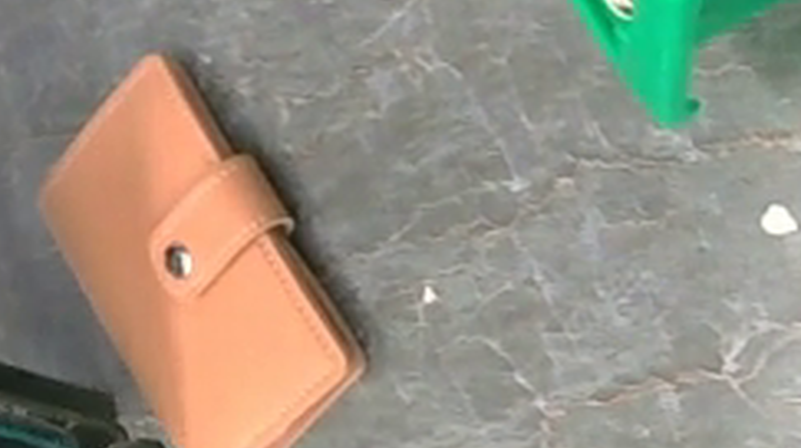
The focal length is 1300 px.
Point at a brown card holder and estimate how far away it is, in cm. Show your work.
Location: (169, 222)
Edge pixels: (102, 109), (295, 439)
Apparent size = √((295 − 102)² + (439 − 109)²) = 382 px
Actual size ≈ 10.8 cm
Distance from the camera = focal length × actual size / apparent size = 1300 × 10.8 / 382 = 36.8 cm
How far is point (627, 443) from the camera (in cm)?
29.7
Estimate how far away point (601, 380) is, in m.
0.297
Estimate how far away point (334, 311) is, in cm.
33.8
